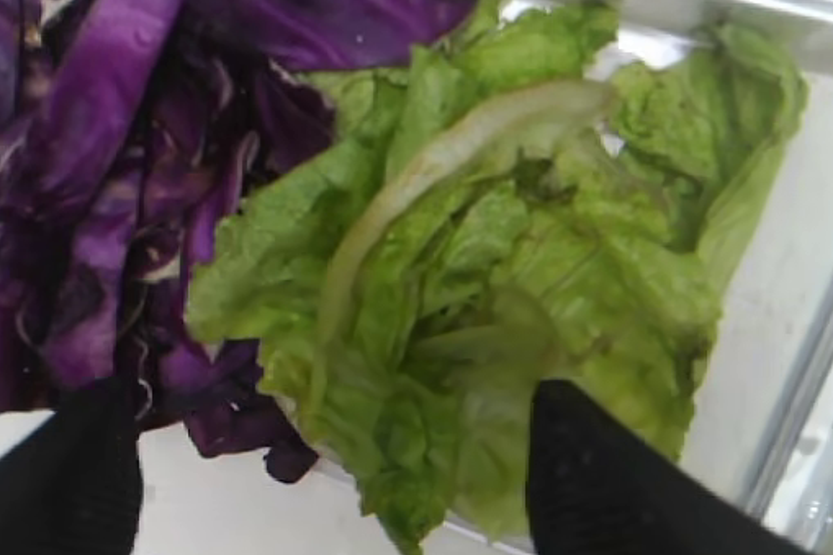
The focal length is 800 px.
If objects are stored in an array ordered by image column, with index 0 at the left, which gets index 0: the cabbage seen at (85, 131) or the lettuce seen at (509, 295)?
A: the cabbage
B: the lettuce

A: the cabbage

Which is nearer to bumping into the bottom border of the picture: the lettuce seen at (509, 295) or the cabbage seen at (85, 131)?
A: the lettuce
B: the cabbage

A: the lettuce

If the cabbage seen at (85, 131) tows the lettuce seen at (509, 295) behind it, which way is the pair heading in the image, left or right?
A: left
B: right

A: left

